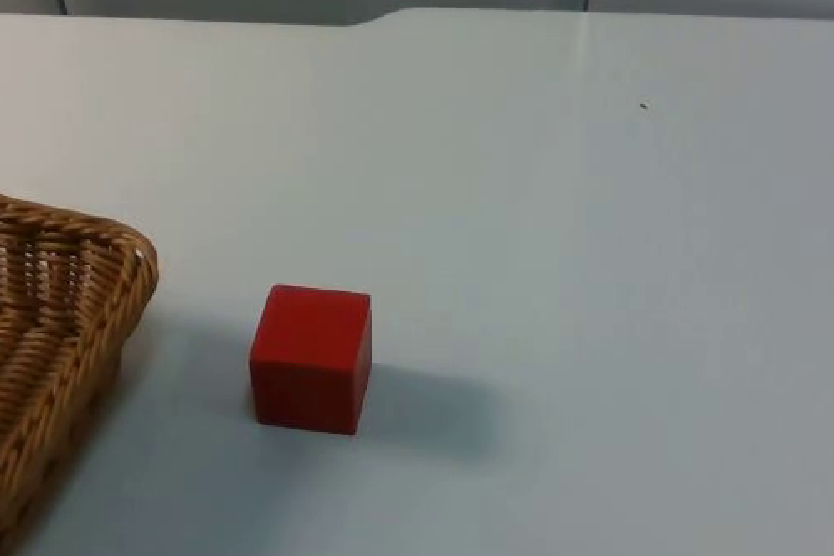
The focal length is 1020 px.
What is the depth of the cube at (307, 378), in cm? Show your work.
Actual size ≈ 6.9 cm
Endpoints: (301, 429), (319, 288)
Size in pixels = √((319 - 301)² + (429 - 288)²) = 142 px
Depth = focal length × actual size / size in pixels = 1020 × 6.9 / 142 = 49.6 cm
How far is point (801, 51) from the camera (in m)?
0.702
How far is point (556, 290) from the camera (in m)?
0.557
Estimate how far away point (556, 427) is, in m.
0.496
